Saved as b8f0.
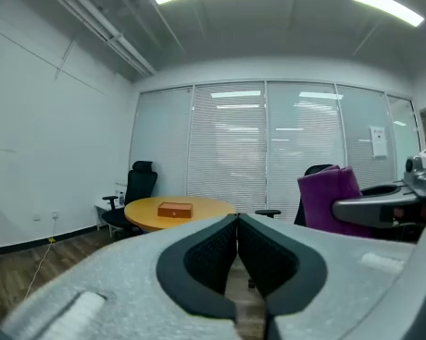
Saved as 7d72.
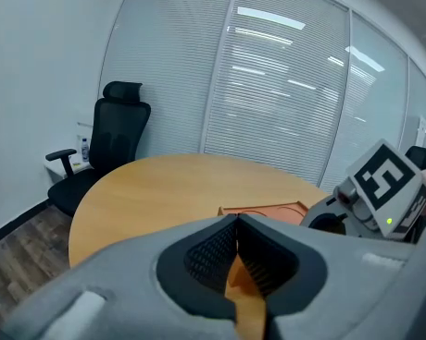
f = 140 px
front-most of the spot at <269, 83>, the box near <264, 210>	the box near <264, 210>
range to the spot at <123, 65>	3.2 ft
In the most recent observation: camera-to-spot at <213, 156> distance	3.1 ft
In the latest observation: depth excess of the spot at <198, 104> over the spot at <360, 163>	3.0 ft
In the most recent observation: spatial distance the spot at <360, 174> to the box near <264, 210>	0.9 ft
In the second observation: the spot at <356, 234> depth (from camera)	0.3 ft
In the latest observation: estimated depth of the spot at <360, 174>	0.3 ft
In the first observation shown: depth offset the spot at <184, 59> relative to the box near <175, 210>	3.3 ft
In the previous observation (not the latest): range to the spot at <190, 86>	6.8 ft
